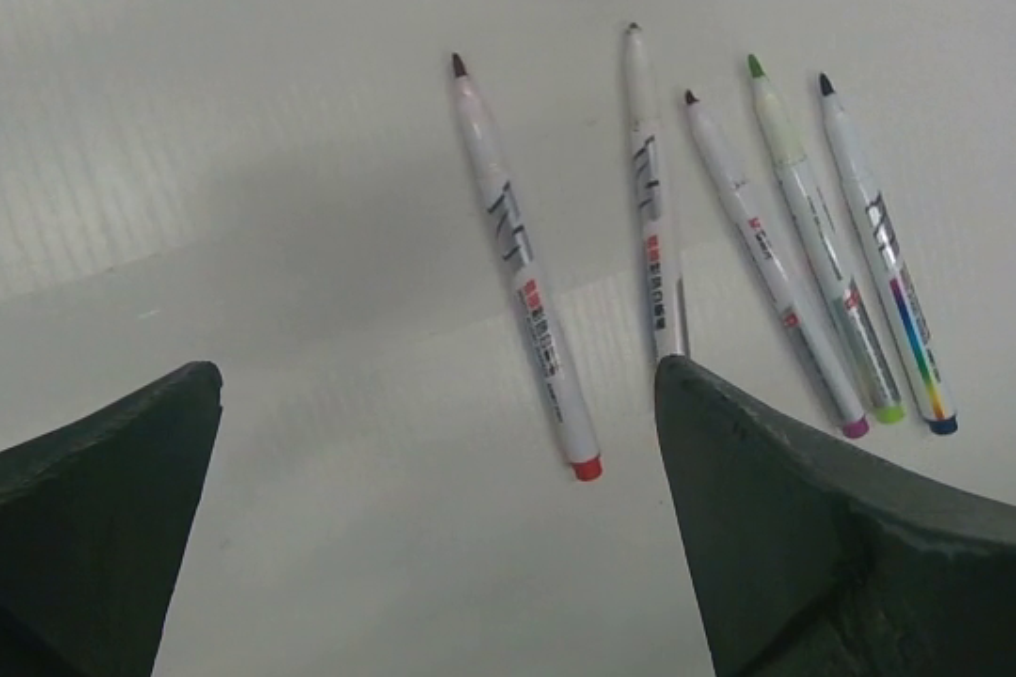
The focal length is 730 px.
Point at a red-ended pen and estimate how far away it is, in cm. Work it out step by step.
Position in the image: (523, 271)
Edges: (452, 63), (591, 481)
Size in pixels = sqrt((591 - 452)**2 + (481 - 63)**2) = 441 px
Physical size ~ 13.4 cm
Depth = focal length * physical size / size in pixels = 730 * 13.4 / 441 = 22.2 cm
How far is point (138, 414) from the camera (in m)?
0.11
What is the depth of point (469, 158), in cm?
21.2
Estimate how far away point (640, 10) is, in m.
0.22
